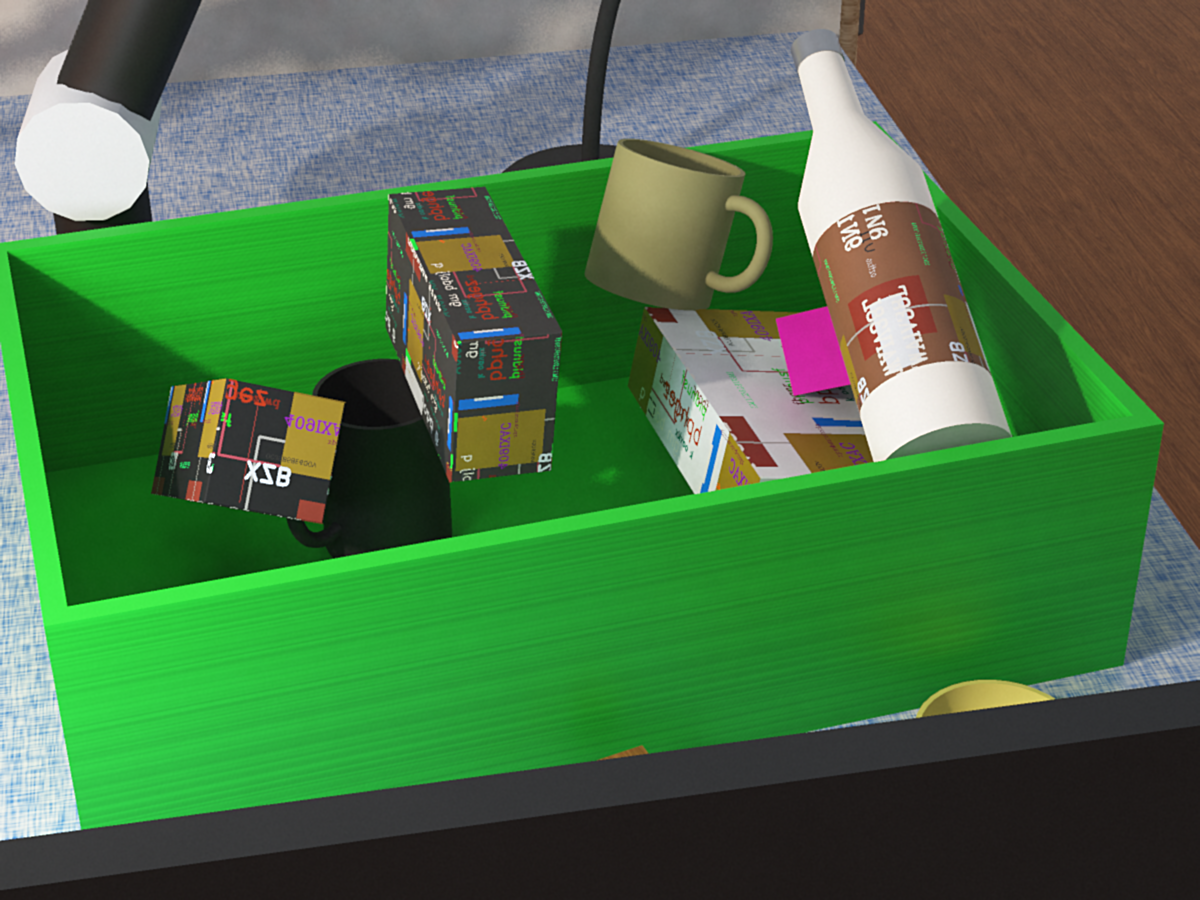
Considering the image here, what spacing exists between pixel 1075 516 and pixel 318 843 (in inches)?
27.17

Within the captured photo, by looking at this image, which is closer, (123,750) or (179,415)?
(123,750)

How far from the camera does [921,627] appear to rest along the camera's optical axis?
122.4 centimetres

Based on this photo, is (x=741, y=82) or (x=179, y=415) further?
(x=741, y=82)

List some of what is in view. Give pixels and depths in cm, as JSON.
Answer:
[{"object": "box", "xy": [471, 333], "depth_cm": 121.3}]

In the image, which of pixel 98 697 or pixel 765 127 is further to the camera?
pixel 765 127

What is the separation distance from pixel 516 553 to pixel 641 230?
338 millimetres

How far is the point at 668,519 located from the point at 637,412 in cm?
39.0

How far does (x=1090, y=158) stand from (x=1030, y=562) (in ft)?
8.294

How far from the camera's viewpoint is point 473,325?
1220mm

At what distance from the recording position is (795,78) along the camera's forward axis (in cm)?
198.2

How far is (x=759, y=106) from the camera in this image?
1933 millimetres

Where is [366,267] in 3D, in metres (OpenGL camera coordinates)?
(-0.154, 0.120, -1.443)

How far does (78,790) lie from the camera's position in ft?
3.641

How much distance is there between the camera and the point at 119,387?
1.436 meters

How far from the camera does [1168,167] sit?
359.6 cm

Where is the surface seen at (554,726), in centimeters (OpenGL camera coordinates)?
(-2.5, -14.9, -118.2)

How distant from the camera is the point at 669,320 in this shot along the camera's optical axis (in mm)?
1387
